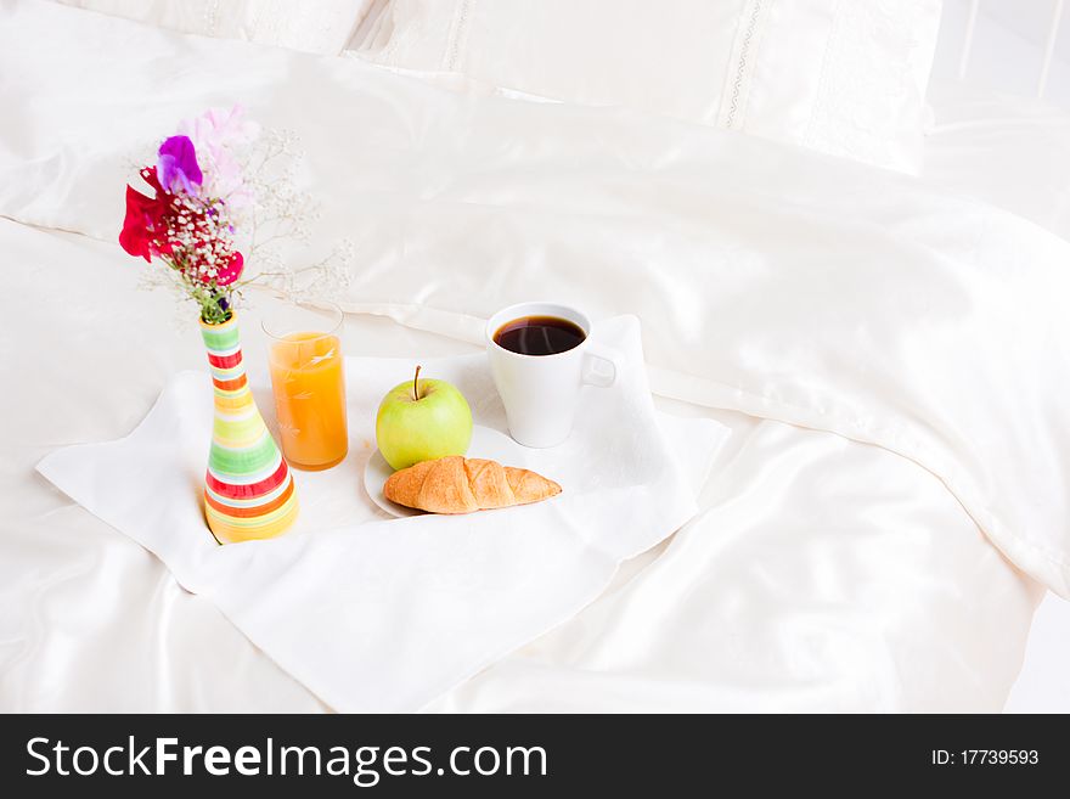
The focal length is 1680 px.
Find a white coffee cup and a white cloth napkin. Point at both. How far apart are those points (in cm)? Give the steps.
White coffee cup: pixel (547, 376), depth: about 129.4 cm
White cloth napkin: pixel (422, 566), depth: about 121.2 cm
Offset across the image: about 16.6 cm
Depth offset = 129.4 - 121.2 = 8.2 cm
Distance = sqrt(offset across the image^2 + depth offset^2) = sqrt(16.6^2 + 8.2^2) = 18.5 cm
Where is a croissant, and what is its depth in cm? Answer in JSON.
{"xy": [466, 485], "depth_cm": 124.1}
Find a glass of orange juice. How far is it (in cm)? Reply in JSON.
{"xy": [308, 382], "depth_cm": 126.9}
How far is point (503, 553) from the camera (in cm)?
122.5
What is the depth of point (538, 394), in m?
1.307
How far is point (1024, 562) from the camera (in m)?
1.390
